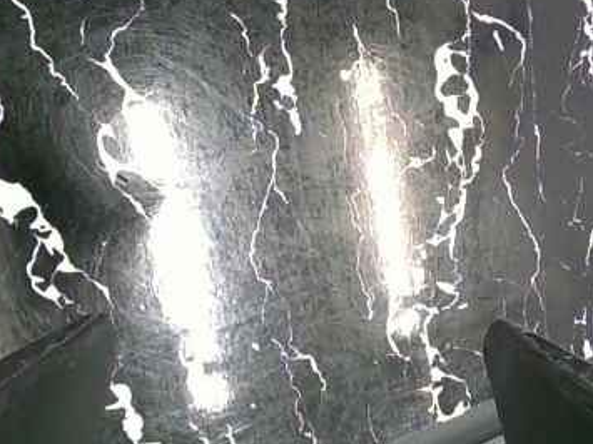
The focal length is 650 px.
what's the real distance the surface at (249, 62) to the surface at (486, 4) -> 131 mm.
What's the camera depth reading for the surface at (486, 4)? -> 329 mm.
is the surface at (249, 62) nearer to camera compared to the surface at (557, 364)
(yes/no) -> No.
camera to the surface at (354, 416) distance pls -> 335 mm.
